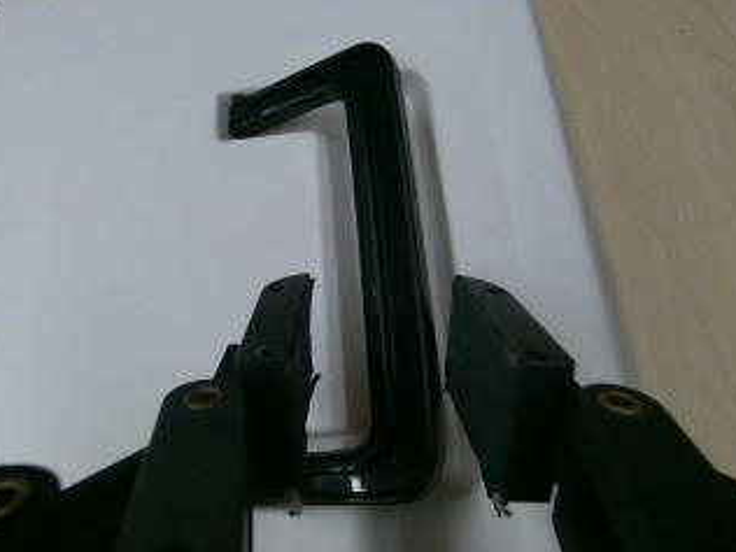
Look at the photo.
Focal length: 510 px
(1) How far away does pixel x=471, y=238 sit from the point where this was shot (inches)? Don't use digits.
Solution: Eleven inches.
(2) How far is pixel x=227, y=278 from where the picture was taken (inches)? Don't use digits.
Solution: Eleven inches.
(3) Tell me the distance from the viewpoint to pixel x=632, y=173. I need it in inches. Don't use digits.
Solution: Eleven inches.
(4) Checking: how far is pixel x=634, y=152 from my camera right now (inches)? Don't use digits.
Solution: Twelve inches.
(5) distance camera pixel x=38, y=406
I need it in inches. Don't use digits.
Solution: Ten inches.
